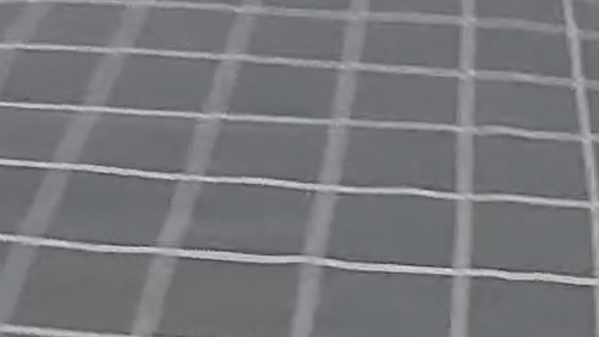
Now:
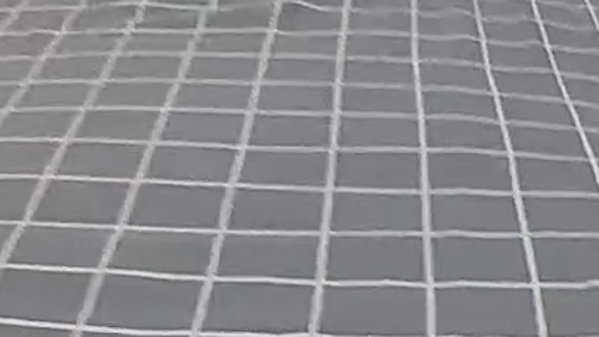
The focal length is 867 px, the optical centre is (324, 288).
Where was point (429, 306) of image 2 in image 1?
[462, 226]
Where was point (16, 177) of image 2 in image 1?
out of view
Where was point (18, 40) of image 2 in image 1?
out of view
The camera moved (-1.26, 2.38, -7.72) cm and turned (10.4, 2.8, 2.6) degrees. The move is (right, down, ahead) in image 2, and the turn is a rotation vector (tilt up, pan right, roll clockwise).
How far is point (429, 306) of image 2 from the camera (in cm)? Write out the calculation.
In image 1: (462, 226)
Lens distortion: small
Corrected for the turn = (462, 226) rotated by (-10.4, -2.8, -2.6) degrees = (420, 378)
Disparity in y = 378 - 306 = 72 px
Pixels from centre = 378 - 288 = 90 px
Depth = (focal length * move down - pixels from centre * move ahead) / disparity = (867 * 2.38 - 90 * (-7.72)) / 72 = (2063.46 - (-694.8)) / 72 = 2758.26 / 72 = 38.3 cm
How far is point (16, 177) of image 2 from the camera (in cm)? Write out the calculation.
In image 1: out of view, so can't triangulate
Depth ≈ 44.0 cm
